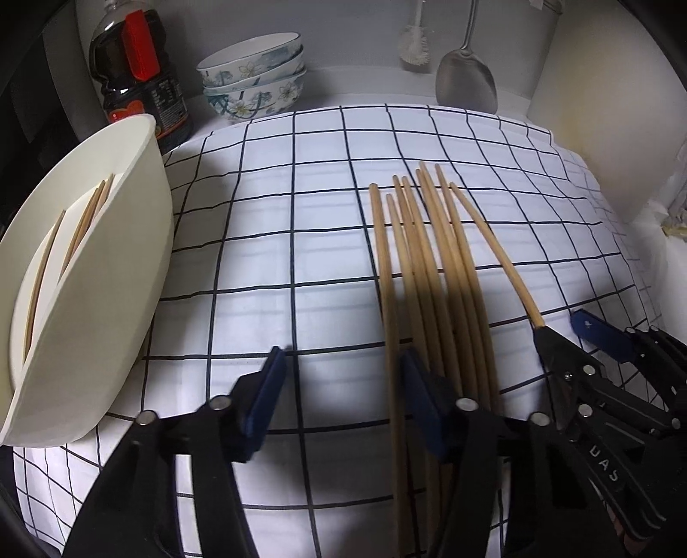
> For this photo, is the spot at pixel (446, 184) or the spot at pixel (479, 374) closer to the camera? Tell me briefly.
The spot at pixel (479, 374), it seems.
> please estimate depth for the spot at pixel (164, 122)
Tell me briefly.
20.6 centimetres, roughly.
> How far does the spot at pixel (253, 162) lie from the point of view of this shot? Tell me briefly.
Estimated at 20.3 centimetres.
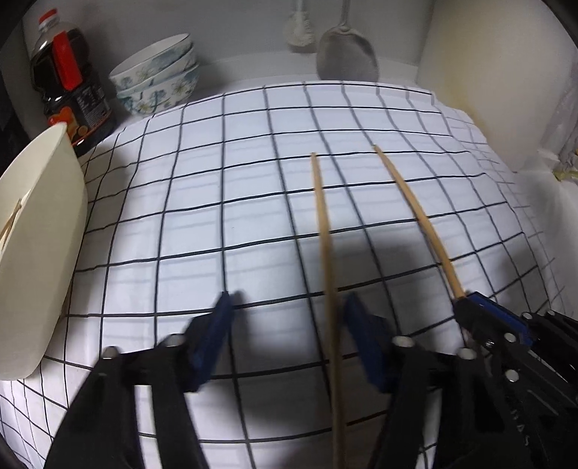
> For this photo, is the spot at pixel (432, 166) or the spot at pixel (439, 90) closer to the camera? Tell me briefly.
The spot at pixel (432, 166), it seems.
> please estimate depth for the spot at pixel (292, 111)
Tell me briefly.
22.2 centimetres, roughly.
> How far does the spot at pixel (432, 358) lie from the point of view of this shot? Tell me briefly.
Estimated at 6.2 centimetres.
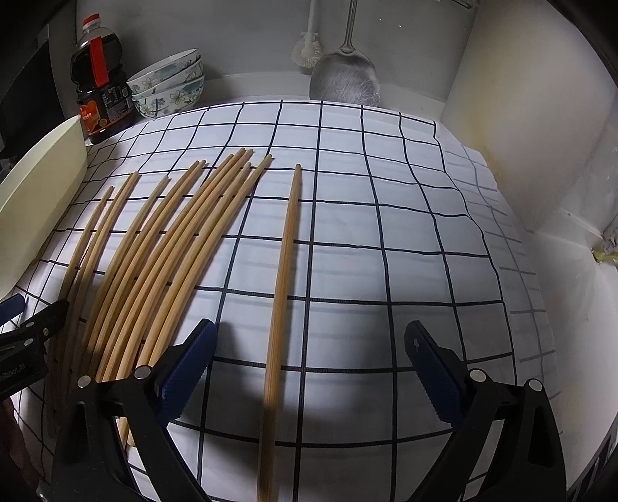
> For this photo, is the spot at pixel (210, 77) or the spot at pixel (319, 160) closer to the camera? Tell me briefly.
The spot at pixel (319, 160), it seems.
> please estimate depth for the spot at pixel (302, 260)
Tell me briefly.
14.4 centimetres, roughly.
> How far does the spot at pixel (378, 88) lie from the point of view of this shot? Tell me briefly.
Estimated at 24.6 centimetres.
